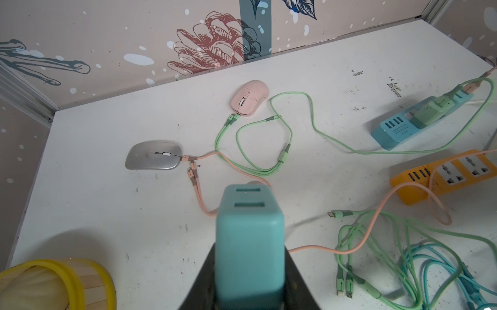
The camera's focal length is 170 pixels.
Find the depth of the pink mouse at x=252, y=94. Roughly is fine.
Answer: Approx. 15 in
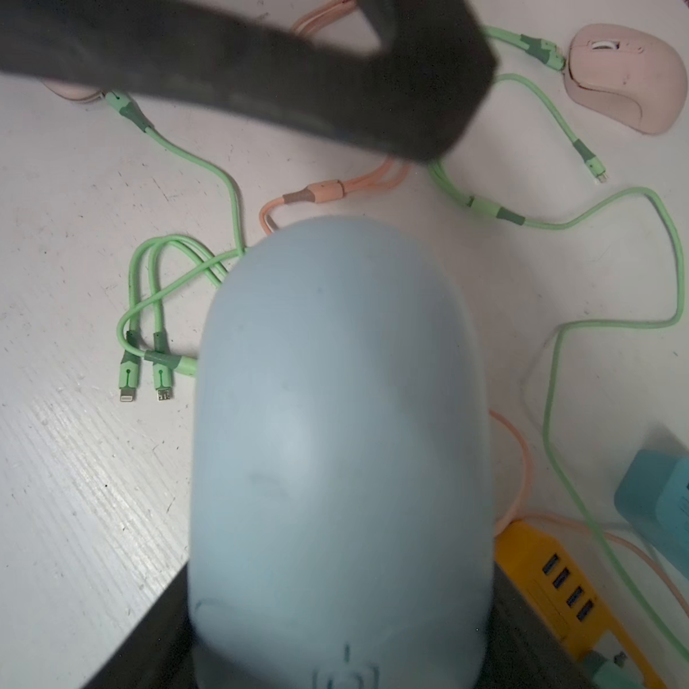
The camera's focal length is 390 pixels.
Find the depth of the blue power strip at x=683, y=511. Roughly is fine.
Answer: Approx. 10 in
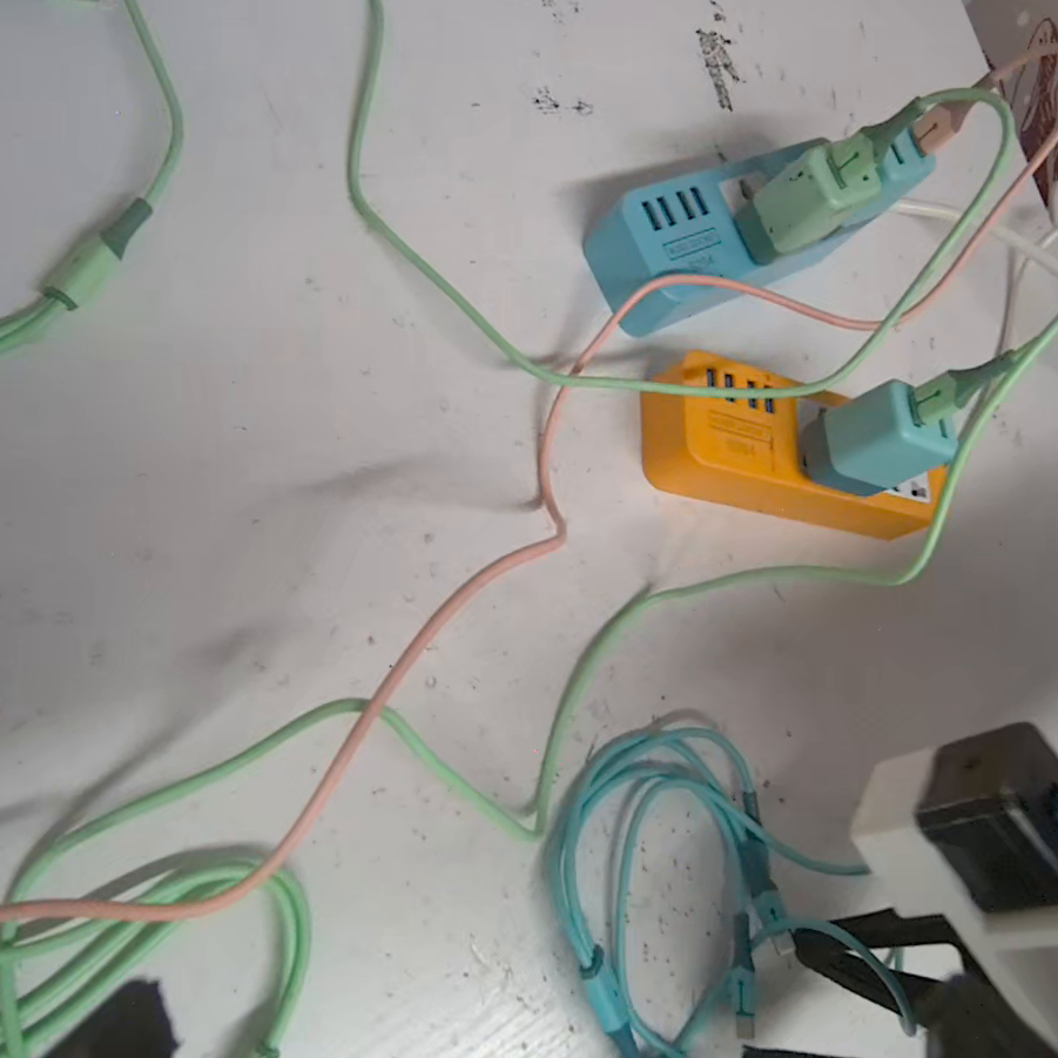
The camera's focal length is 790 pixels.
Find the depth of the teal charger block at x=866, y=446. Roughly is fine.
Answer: Approx. 12 in
